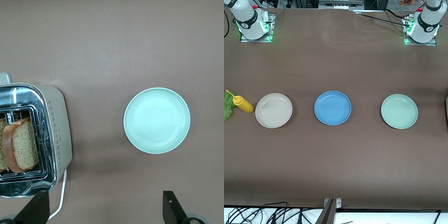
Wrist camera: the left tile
What's the straight-line gap from fingertip to the toaster seen at <55, 129>? Use millimetres. A rough figure will do. Tell me briefly.
Answer:
312 mm in a straight line.
How far must the jaws travel forward to reach the level of the pale green plate seen at <156, 121>? Use millimetres. A rough figure will do. Answer in a sentence.
Answer:
I'd say 428 mm.
Where does the pale green plate seen at <156, 121> sit laterally compared with the fingertips? Use millimetres. A rough figure will do. Answer in a sentence.
Answer:
That's 125 mm to the right.
